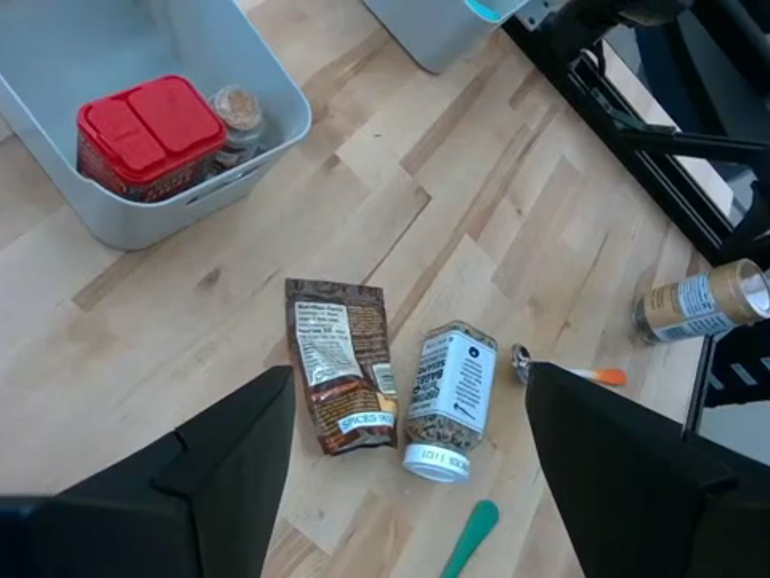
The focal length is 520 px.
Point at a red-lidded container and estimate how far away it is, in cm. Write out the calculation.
Position in the image: (149, 129)
Edge pixels: (78, 168), (218, 118)
Size in the image = sqrt((218 - 78)**2 + (168 - 118)**2) = 149 px
Actual size ~ 7.7 cm
Distance from the camera = focal length * actual size / size in the image = 520 * 7.7 / 149 = 26.9 cm
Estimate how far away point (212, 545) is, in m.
0.065
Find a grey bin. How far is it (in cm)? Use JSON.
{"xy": [53, 53], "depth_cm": 33.5}
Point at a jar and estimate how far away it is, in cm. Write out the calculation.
Position in the image: (446, 418)
Edge pixels: (434, 480), (465, 323)
Size in the image = sqrt((465 - 434)**2 + (480 - 323)**2) = 160 px
Actual size ~ 11.2 cm
Distance from the camera = focal length * actual size / size in the image = 520 * 11.2 / 160 = 36.4 cm
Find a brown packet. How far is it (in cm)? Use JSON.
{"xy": [339, 347], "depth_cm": 36.2}
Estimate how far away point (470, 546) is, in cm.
37.1
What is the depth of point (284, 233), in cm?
37.9
